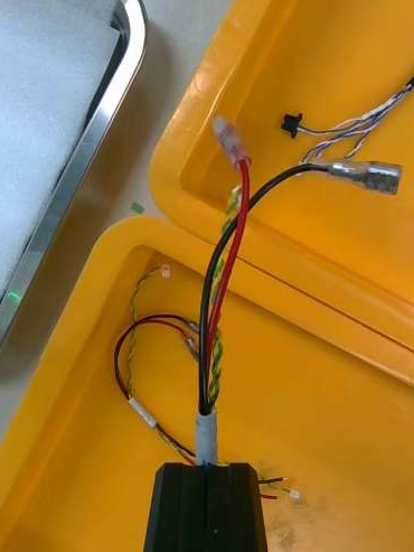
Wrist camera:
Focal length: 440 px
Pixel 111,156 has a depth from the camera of 10.8 in.
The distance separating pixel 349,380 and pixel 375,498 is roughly 3.3 in.
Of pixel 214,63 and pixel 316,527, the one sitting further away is pixel 316,527.
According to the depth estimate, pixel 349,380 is 11.1 in from the camera.
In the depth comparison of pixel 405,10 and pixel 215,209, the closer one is pixel 215,209.
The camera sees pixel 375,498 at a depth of 11.6 in.
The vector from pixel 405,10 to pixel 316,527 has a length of 13.0 in.
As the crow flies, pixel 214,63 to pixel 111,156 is 4.0 in.
